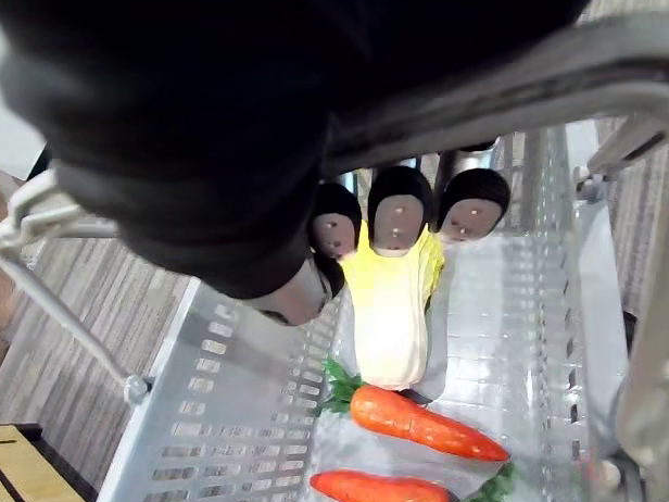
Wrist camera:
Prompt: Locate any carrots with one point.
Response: [426, 424]

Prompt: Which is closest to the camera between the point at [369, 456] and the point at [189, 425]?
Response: the point at [189, 425]

